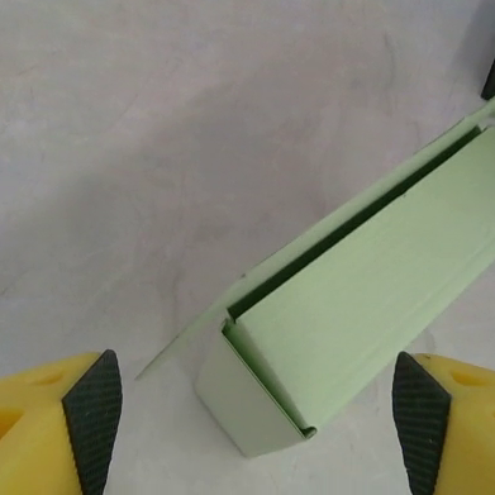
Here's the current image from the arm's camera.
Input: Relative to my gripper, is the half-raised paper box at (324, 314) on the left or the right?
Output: right
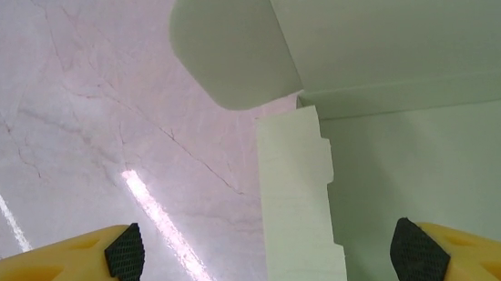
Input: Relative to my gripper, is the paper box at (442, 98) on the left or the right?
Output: right
